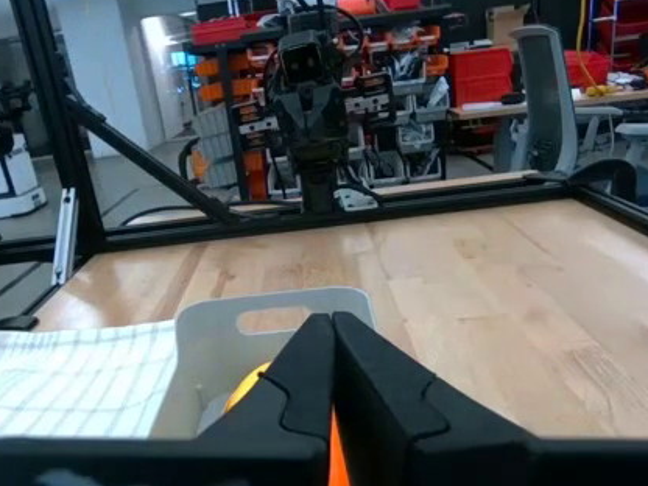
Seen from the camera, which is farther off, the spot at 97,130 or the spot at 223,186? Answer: the spot at 223,186
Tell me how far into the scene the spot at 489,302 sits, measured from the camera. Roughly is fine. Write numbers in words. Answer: forty-eight centimetres
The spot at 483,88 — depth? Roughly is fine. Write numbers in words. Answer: two hundred thirty-six centimetres
